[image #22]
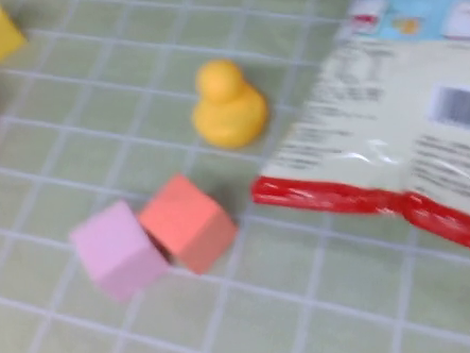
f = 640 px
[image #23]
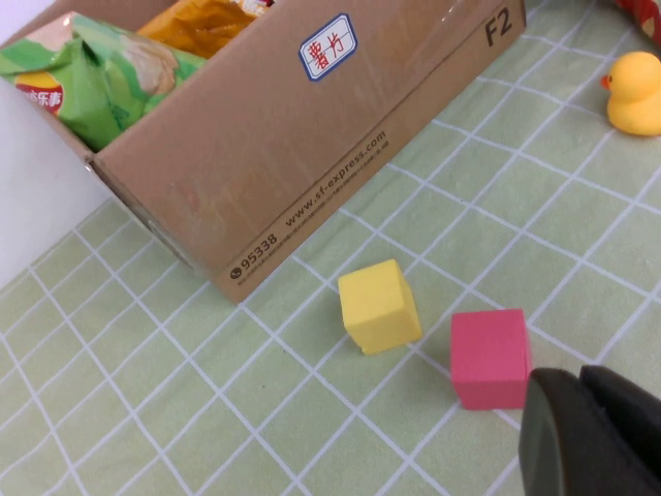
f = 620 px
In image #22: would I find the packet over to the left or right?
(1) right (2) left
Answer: 1
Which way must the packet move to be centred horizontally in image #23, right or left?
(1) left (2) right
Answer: 2
